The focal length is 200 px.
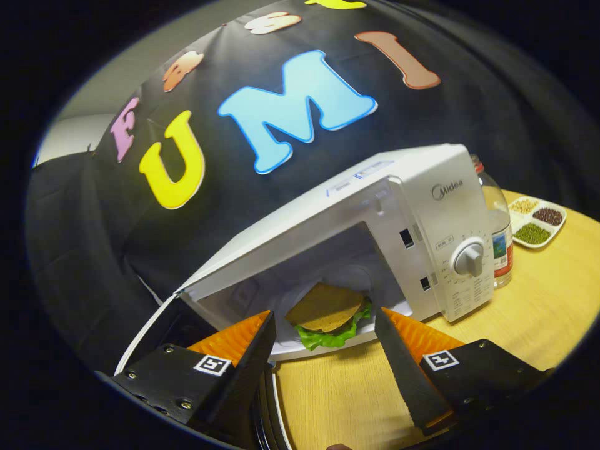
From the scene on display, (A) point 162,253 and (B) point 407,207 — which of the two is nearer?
(B) point 407,207

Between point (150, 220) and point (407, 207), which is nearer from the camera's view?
point (407, 207)

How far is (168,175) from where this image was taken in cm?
56.1

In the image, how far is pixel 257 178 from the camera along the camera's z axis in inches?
20.52

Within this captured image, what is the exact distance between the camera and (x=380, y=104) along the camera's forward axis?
0.389 m

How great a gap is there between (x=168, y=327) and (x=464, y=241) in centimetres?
32.8

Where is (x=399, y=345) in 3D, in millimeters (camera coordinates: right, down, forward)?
(50, 73, 80)

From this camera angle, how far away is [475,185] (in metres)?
0.115

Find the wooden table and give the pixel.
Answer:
[550,312]

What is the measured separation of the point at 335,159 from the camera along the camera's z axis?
0.466 metres

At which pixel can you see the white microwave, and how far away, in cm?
(419, 206), 12.8 cm

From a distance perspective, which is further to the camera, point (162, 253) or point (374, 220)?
point (162, 253)

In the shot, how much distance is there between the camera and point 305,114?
436mm

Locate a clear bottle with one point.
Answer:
(496, 218)

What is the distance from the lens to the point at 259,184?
0.527 m

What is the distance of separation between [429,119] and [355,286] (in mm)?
490

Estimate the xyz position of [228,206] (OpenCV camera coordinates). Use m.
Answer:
(-0.205, -0.061, 0.560)

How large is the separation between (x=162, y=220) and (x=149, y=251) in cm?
19.1

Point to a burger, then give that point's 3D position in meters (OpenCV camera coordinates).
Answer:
(327, 314), at (0.034, 0.140, 0.253)

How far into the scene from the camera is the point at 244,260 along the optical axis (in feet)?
0.582

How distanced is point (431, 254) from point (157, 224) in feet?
2.620
